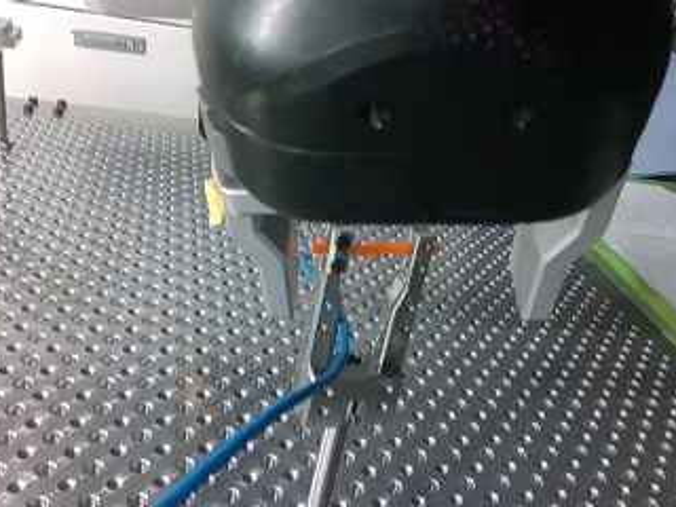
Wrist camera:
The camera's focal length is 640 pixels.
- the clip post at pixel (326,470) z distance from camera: 8.3 inches.
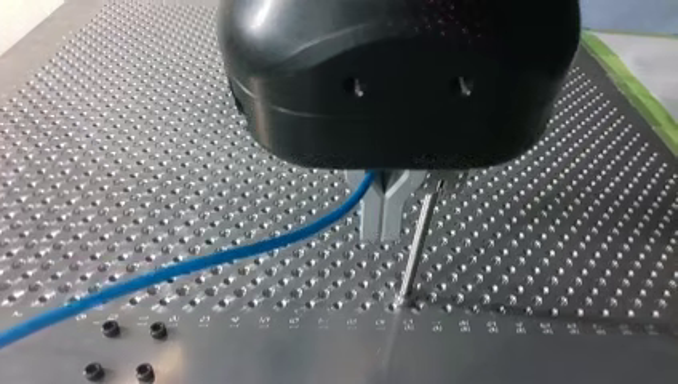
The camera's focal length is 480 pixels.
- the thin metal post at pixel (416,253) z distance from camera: 12.8 inches.
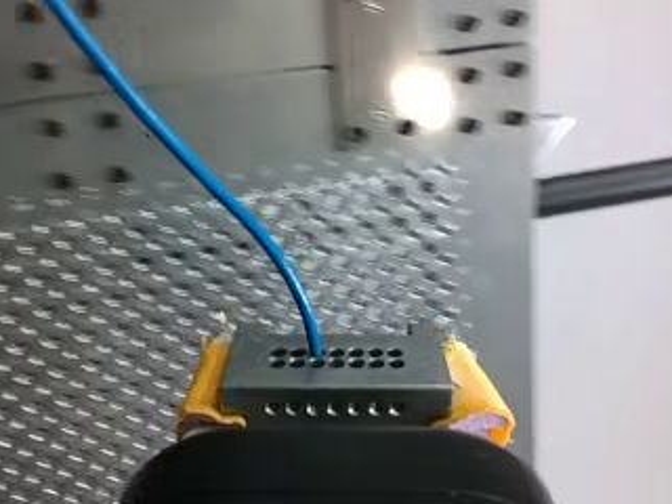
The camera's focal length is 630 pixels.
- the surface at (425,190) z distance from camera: 15.9 inches.
